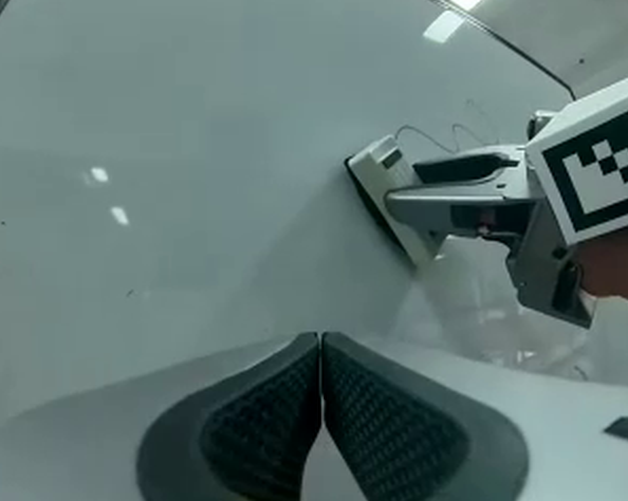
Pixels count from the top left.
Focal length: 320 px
The 3D distance between point (493, 102) and point (208, 159) comes to 0.483 metres.
Point (493, 102) sits 0.457 metres from the camera.
Measured in 3D, the distance from point (180, 91) to point (94, 392) is 0.227 metres.
In this image, the depth of point (288, 172) is roughly 0.261 metres.
The camera depth at point (180, 91) is 0.227 metres.
Relative to the camera, point (208, 159) sits at a depth of 0.231 metres.
The camera's distance to point (259, 34) comes out to 0.270 metres.
The actual distance between point (495, 85) and point (259, 34) is close to 0.449 metres.
